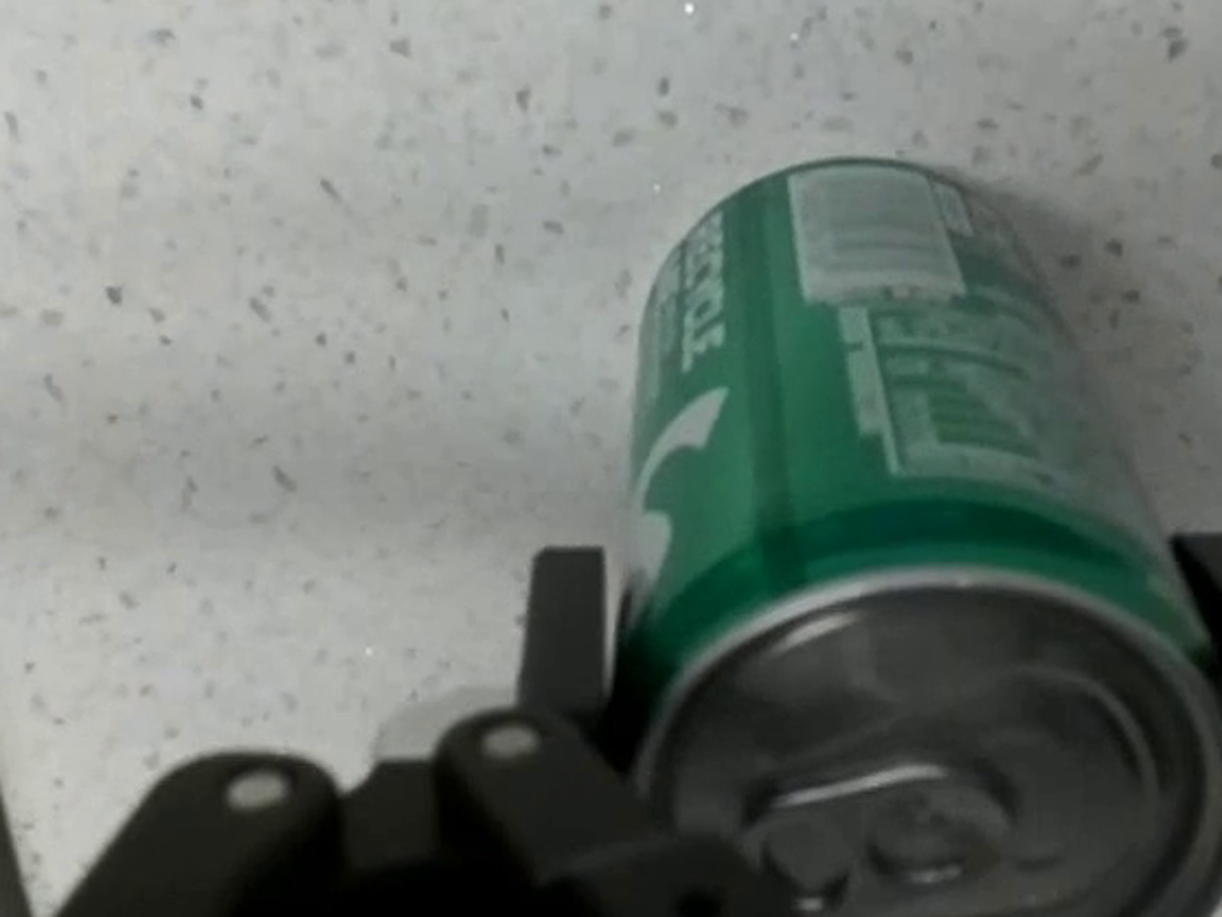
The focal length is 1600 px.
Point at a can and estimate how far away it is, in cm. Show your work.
Pixel: (915, 707)
Edges: (613, 725), (1142, 494)
Span in the image = √((1142 − 613)² + (725 − 494)²) = 577 px
Actual span ≈ 5.4 cm
Depth = focal length × actual span / span in the image = 1600 × 5.4 / 577 = 15.0 cm
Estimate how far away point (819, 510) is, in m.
0.140
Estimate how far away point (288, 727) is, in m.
0.270
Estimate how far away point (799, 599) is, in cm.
13.3
